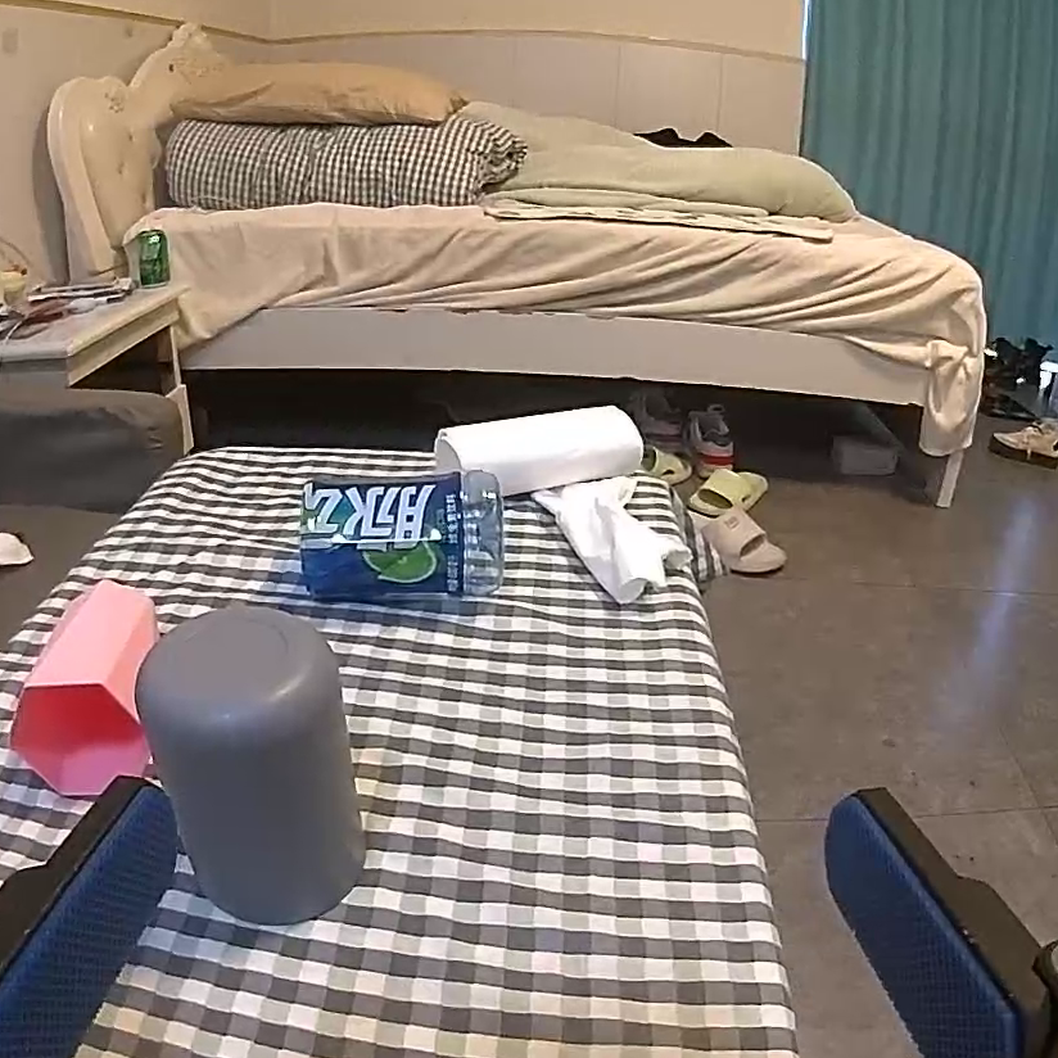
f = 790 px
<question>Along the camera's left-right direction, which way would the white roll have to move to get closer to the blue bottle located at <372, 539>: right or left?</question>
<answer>left</answer>
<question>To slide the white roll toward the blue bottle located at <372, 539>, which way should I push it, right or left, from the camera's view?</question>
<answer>left</answer>
